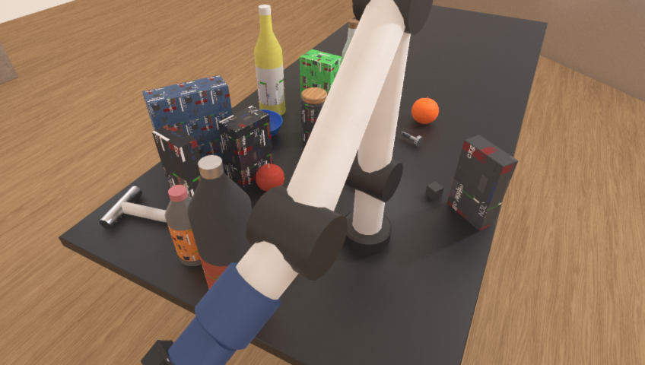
- estimated 3D distance, the box at pixel 178,157 to the bottle at pixel 269,65: 16.3 inches.
- the bottle at pixel 269,65 depth (from camera): 43.2 inches.
- deeper of the point at 195,204 and the box at pixel 178,157: The box at pixel 178,157.
- point-to-point distance the point at 34,258–the point at 289,108: 58.7 inches.
- extra depth of the point at 519,37 over the point at 207,176: 46.2 inches.
- camera-to-point at 169,125 distance: 33.4 inches.
- camera proximity the point at 396,75 vs the point at 34,258: The point at 396,75.
- the point at 289,108 depth: 48.9 inches.
